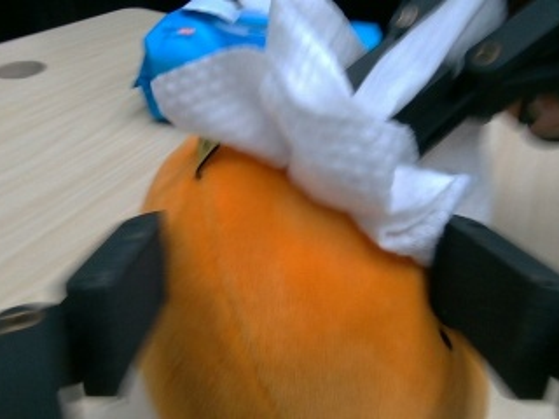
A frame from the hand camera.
Let me know the depth of the crumpled white wipe at pixel x=322, y=131. Answer in cm. Just the number.
Answer:
9.2
depth from camera for point x=507, y=182
Answer in cm. Just the number.
Answer:
29.2
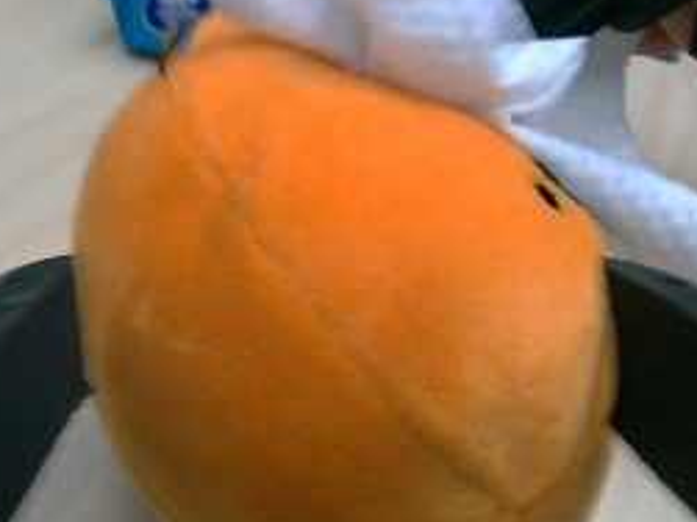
Let me know the depth of the toy at pixel x=340, y=315. Answer in cm. Just the number.
Answer:
7.2
depth from camera for point x=562, y=4
Answer in cm. Just the number.
Answer:
11.9
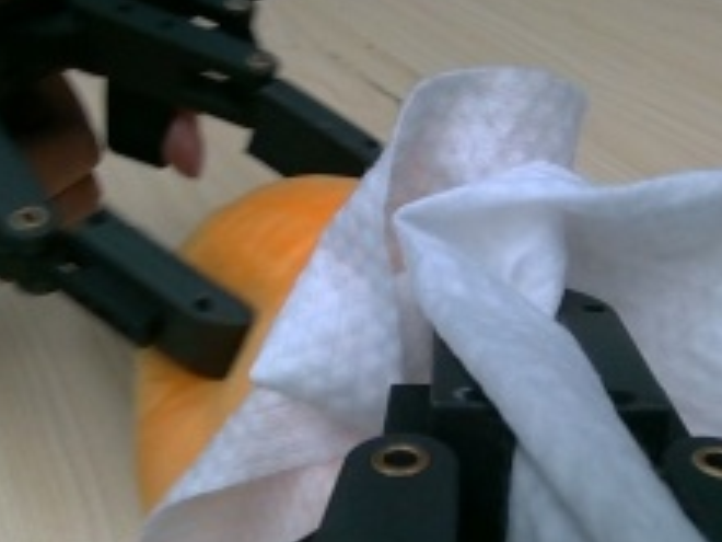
Let me know the depth of the white wipe at pixel x=667, y=277. Answer in cm. Just the number.
Answer:
10.8
depth from camera for point x=123, y=254
Answer in cm. Just the number.
Answer:
13.2
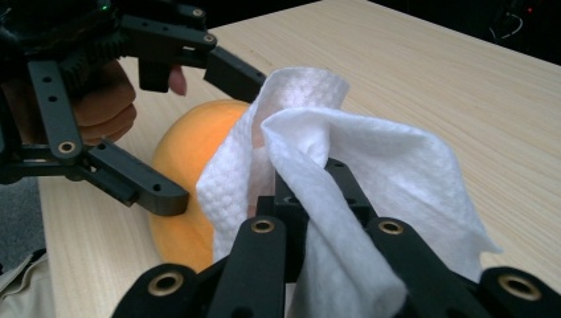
Let me know the depth of the white wipe at pixel x=369, y=159. Answer in cm. Just the number.
Answer:
10.9
depth from camera for point x=514, y=56
Answer in cm. Just the number.
Answer:
40.9
